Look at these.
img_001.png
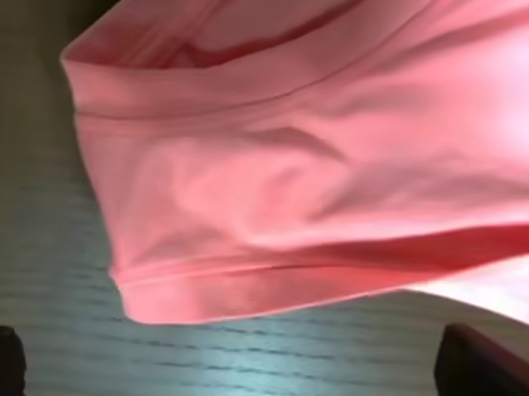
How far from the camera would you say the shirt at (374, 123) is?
163 mm or so.
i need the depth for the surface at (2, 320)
Approximately 168 mm.
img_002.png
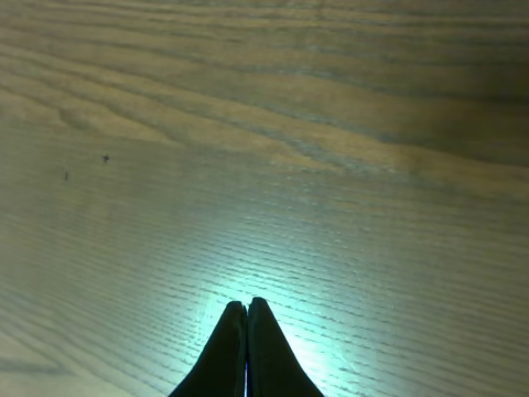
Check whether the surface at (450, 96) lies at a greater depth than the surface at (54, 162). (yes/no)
No.
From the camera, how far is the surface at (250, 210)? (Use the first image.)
Somewhere near 161 mm.
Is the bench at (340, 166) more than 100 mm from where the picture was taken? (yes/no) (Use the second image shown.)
Yes.
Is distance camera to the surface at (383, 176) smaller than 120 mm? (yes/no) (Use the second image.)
No.
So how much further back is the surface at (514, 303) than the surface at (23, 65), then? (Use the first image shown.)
About 32 mm further away.
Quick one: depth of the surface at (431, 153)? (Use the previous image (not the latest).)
Around 167 mm.
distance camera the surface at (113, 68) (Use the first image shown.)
Somewhere near 148 mm.
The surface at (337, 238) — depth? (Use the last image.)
Roughly 203 mm.
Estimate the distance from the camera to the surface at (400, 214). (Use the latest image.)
The depth is 193 mm.
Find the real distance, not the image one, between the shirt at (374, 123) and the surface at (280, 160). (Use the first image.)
Around 32 mm.
